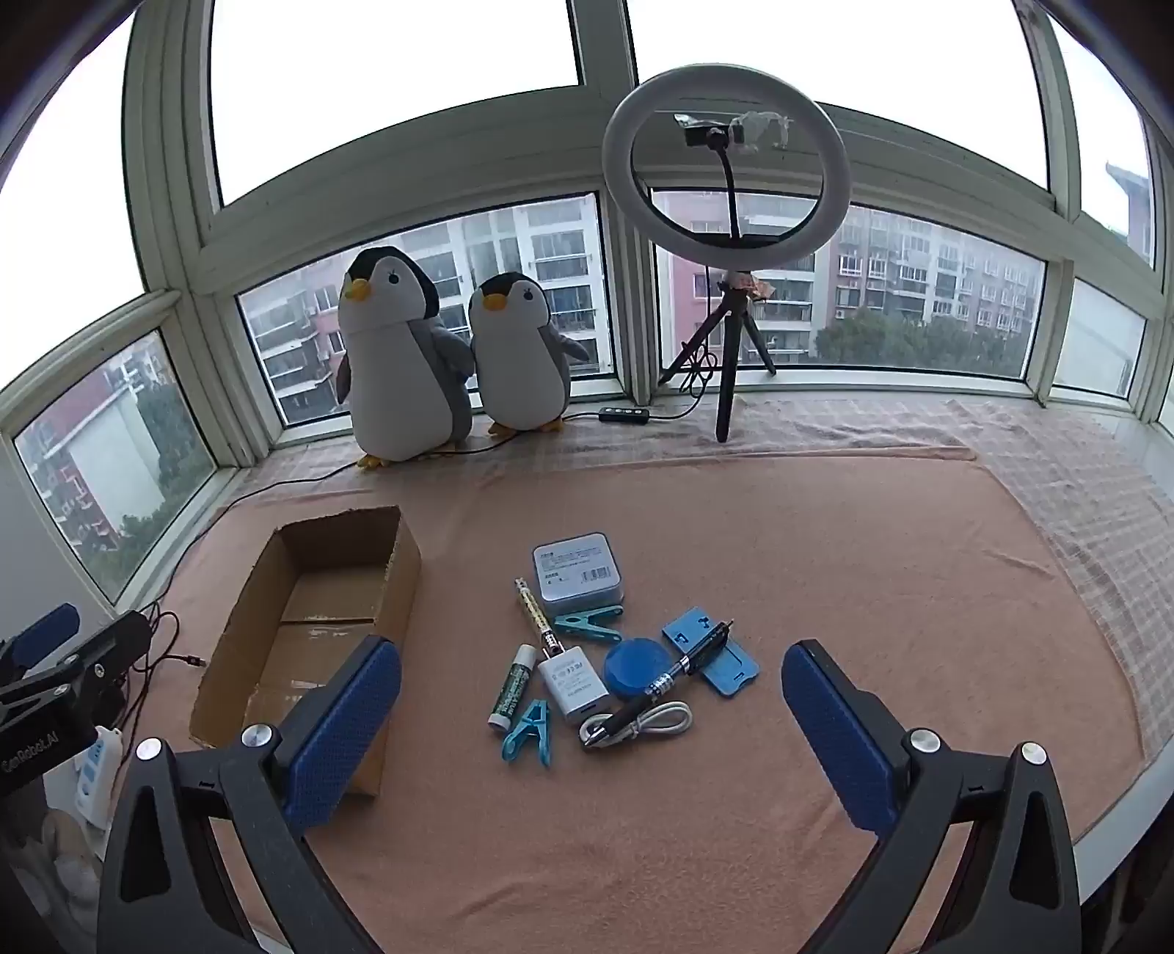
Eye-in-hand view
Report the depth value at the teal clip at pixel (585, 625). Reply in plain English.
The depth of the teal clip at pixel (585, 625) is 34.8 centimetres.
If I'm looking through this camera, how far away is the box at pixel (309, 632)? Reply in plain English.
Along the camera's viewing axis, the box at pixel (309, 632) is 37.1 centimetres out.
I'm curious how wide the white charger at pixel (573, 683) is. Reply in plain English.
The real-world width of the white charger at pixel (573, 683) is close to 3.4 centimetres.
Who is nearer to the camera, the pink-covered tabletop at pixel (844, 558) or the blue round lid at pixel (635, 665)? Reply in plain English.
Comparing the pink-covered tabletop at pixel (844, 558) and the blue round lid at pixel (635, 665), the smaller distance from the camera belongs to the blue round lid.
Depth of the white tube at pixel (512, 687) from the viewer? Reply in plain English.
The white tube at pixel (512, 687) sits 30.8 centimetres from the camera.
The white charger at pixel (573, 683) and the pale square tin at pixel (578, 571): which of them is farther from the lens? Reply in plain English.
Ranking the white charger at pixel (573, 683) and the pale square tin at pixel (578, 571) by depth, the farther comes out as the pale square tin.
